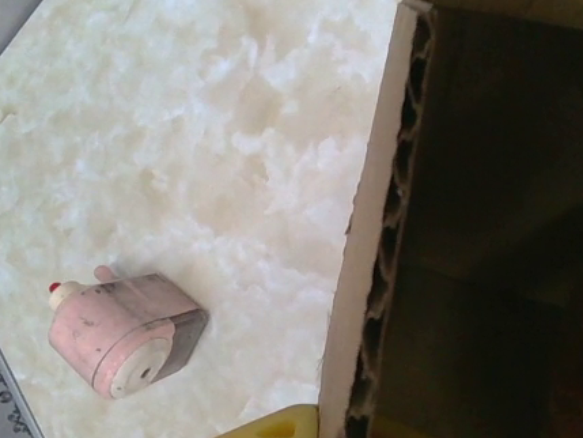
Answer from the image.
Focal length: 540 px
Would you say the surface at (67, 180) sits under 65 centimetres away from the camera?
Answer: yes
In this picture, how far from the camera is the surface at (290, 373)? No need to be exact. Don't use digits.
Answer: thirty-seven centimetres
please estimate depth for the surface at (76, 11)
No need to be exact. Don't use digits.
Answer: forty-four centimetres
Between the surface at (118, 339) and the surface at (166, 30), which is nearer the lens?
Answer: the surface at (118, 339)
What's the z-distance of the surface at (14, 316) from the camera? No need to be exact. Don't use digits.
Answer: fifty centimetres
